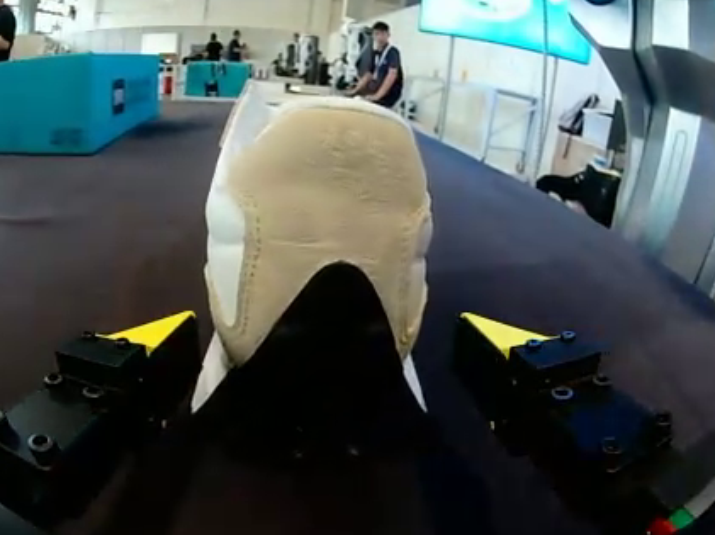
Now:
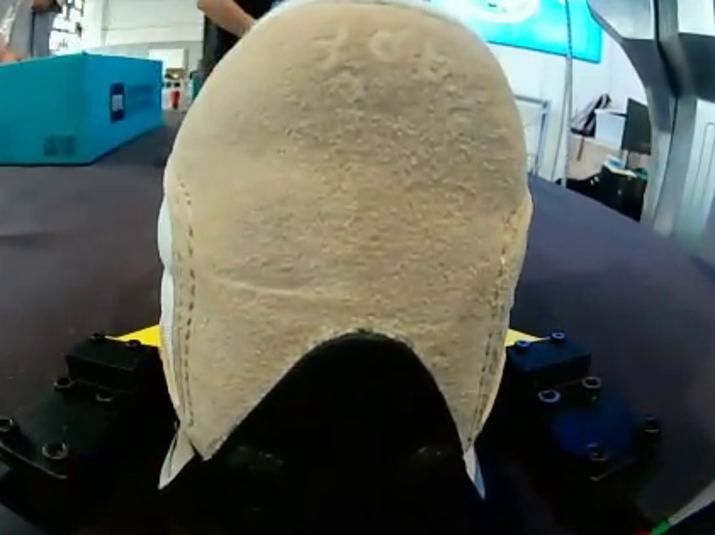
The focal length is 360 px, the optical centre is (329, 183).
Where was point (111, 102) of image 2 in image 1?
[113, 97]
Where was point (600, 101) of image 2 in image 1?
[589, 100]
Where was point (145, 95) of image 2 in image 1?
[143, 89]
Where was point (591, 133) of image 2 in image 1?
[579, 131]
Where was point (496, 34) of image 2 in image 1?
[487, 32]
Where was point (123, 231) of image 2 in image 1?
[132, 215]
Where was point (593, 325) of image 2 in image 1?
[523, 306]
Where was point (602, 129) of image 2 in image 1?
[589, 128]
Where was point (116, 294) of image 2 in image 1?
[131, 266]
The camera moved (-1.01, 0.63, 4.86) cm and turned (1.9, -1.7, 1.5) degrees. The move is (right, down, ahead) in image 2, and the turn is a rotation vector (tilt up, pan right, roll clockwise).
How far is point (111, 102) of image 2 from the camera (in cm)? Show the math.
Match in image 1: (113, 97)
Lens distortion: too large to triangulate
Depth ~ 43.6 cm
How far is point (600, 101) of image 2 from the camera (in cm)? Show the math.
Match in image 1: (589, 100)
Lens distortion: too large to triangulate
Depth ~ 232.6 cm
